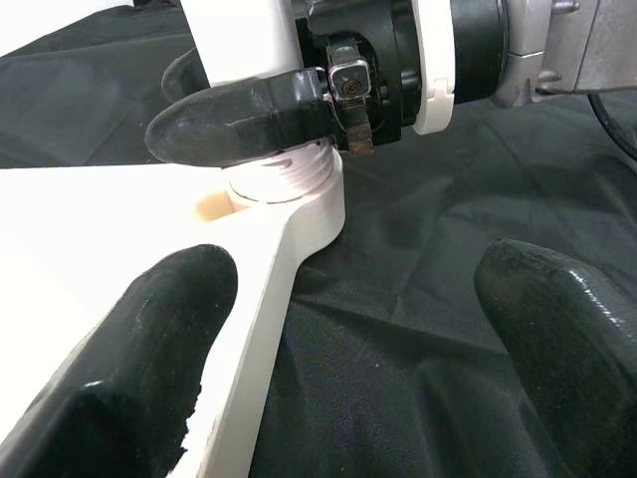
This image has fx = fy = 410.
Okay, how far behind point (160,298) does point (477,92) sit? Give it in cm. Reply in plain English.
From the camera, point (477,92) is more distant than point (160,298) by 7.0 centimeters.
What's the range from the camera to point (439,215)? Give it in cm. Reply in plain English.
Seen from the camera, point (439,215) lies at a depth of 22.0 centimeters.
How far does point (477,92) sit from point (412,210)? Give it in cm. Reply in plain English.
The segment joining point (412,210) and point (477,92) has a length of 9.3 centimeters.
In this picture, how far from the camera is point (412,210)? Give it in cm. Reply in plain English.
From where the picture was taken, point (412,210) is about 22.6 centimeters away.
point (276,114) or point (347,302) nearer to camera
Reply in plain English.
Of point (276,114) and point (347,302), the lower depth value goes to point (276,114).
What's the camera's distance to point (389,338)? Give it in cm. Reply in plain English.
The picture puts point (389,338) at a depth of 17.4 centimeters.
